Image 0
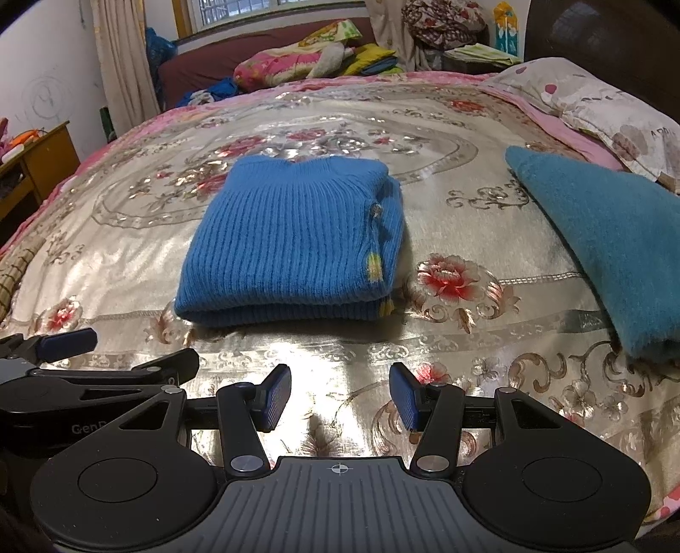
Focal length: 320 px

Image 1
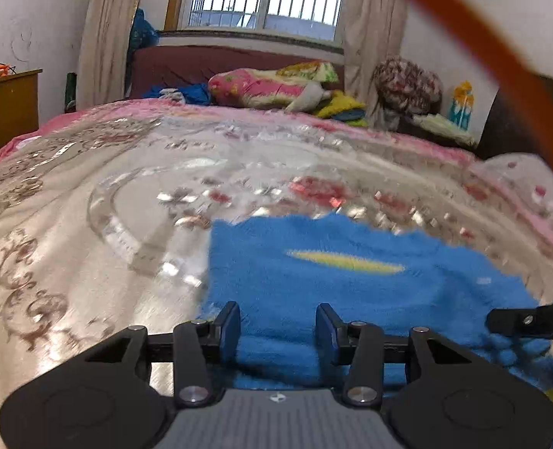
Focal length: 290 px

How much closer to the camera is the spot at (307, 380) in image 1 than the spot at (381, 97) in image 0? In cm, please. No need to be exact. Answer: 58 centimetres
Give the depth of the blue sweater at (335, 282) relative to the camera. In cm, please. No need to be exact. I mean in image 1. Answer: ~20 centimetres
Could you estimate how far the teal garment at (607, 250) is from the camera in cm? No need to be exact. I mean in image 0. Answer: ~19 centimetres
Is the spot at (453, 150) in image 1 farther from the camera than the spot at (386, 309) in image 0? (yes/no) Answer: yes
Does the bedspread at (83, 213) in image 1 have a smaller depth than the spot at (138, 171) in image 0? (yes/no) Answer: yes
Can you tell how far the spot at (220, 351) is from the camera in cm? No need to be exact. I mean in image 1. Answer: ~9 centimetres
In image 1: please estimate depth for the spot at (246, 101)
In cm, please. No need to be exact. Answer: ~152 centimetres
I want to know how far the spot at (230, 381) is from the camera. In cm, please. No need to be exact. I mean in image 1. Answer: ~13 centimetres
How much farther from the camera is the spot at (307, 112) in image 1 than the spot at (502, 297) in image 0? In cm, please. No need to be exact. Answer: 130 centimetres
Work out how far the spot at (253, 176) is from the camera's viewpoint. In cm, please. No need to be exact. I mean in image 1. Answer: ~43 centimetres
